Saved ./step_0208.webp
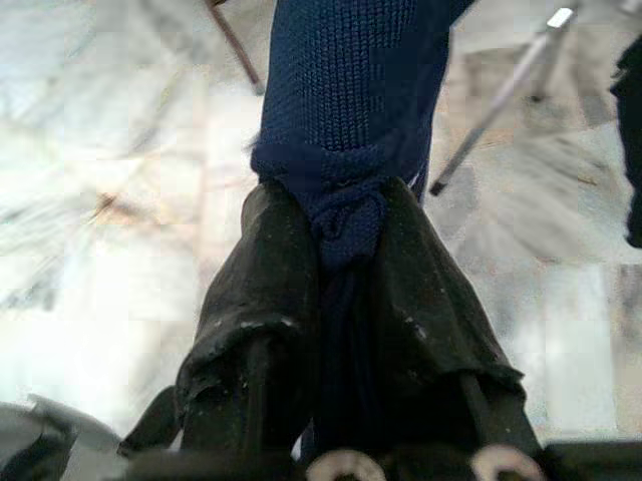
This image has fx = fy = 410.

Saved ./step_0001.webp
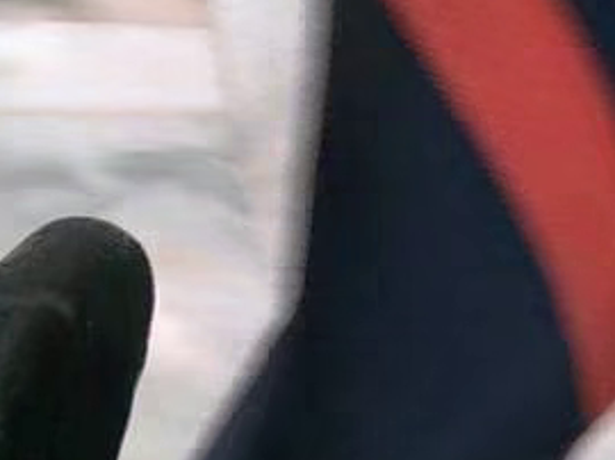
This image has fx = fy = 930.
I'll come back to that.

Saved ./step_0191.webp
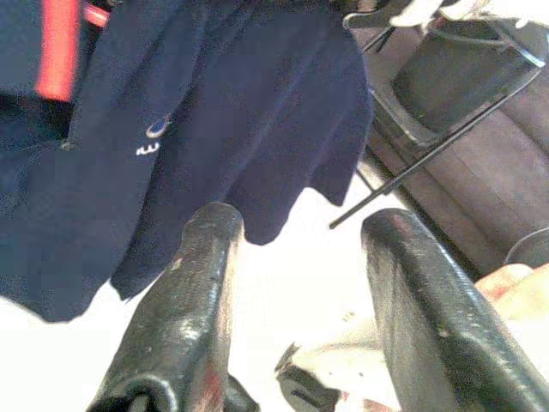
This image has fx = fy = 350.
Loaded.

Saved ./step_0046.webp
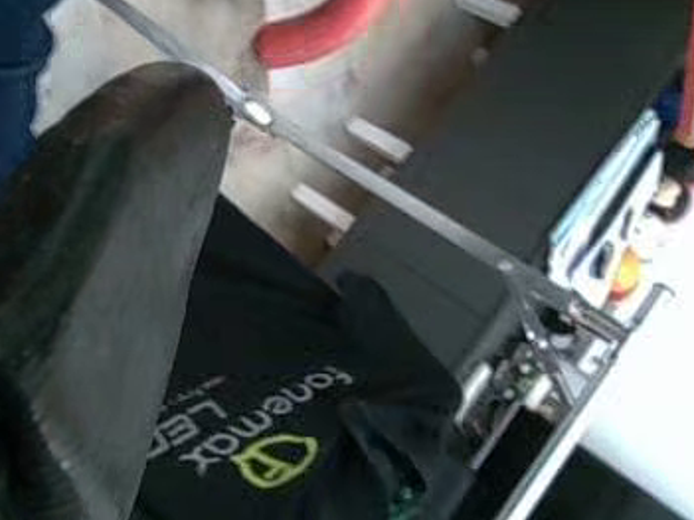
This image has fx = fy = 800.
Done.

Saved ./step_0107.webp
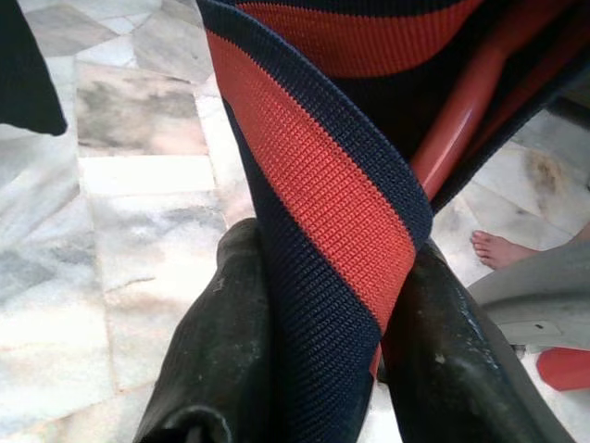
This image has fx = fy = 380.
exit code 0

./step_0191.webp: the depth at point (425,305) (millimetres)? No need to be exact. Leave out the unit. 62
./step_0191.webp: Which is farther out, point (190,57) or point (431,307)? point (190,57)
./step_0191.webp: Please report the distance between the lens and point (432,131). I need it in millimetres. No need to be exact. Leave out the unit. 913
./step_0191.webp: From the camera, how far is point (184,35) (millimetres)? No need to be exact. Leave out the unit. 184
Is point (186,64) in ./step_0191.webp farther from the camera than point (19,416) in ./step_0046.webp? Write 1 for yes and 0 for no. 1
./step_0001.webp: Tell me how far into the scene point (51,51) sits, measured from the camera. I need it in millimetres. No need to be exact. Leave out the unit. 962
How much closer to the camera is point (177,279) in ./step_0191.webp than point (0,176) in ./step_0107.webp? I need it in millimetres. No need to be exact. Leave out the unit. 796
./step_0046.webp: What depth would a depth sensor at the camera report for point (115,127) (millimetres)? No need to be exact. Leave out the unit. 74
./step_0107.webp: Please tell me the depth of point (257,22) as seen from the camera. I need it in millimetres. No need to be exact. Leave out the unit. 60
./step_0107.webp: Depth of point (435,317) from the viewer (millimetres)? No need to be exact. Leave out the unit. 59
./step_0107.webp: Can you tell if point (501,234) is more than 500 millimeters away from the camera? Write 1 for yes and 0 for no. 1
